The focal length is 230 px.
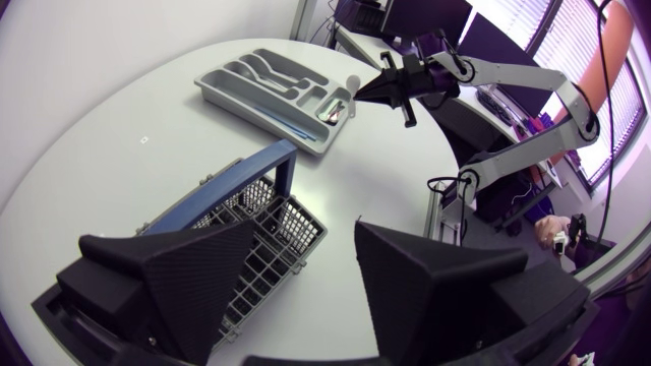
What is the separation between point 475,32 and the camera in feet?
3.687

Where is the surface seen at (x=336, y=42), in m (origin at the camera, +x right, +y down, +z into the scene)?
(0.139, -0.849, 1.417)

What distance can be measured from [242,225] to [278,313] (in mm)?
268

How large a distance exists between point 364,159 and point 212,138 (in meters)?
0.345

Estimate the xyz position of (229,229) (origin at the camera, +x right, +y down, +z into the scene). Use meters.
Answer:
(-0.033, 0.024, 0.082)

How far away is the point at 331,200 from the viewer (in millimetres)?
433

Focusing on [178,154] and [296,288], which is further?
[178,154]

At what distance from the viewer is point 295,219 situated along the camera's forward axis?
10.83 inches

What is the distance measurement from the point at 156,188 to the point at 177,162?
0.232 feet

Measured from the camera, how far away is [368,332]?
0.289m

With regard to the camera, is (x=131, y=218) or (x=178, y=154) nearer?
(x=131, y=218)

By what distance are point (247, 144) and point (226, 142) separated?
0.151 feet

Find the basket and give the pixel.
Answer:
[280, 239]

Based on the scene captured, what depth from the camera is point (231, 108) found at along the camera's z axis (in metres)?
0.490

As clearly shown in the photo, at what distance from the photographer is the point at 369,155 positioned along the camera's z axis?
0.542 metres

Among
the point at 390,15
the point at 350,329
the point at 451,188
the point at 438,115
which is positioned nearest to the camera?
the point at 350,329

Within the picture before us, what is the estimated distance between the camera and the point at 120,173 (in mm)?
335

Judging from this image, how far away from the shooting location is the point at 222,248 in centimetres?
7.6
